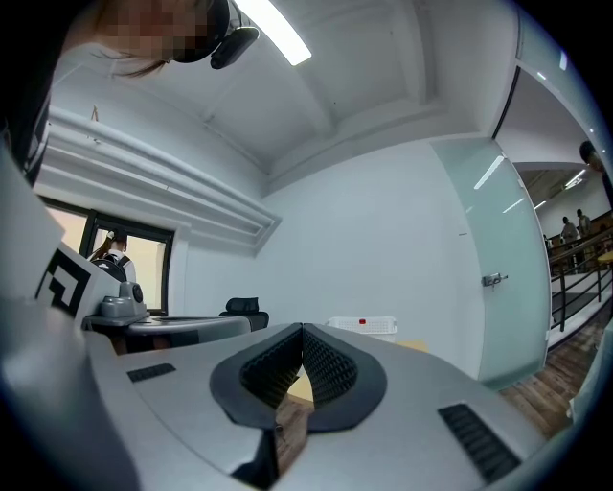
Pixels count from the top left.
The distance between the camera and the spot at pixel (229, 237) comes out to 5.3 feet.
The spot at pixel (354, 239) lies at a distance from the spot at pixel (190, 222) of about 5.4 feet.
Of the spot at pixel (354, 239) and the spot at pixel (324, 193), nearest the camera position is the spot at pixel (354, 239).
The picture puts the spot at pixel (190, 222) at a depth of 4.0 feet.
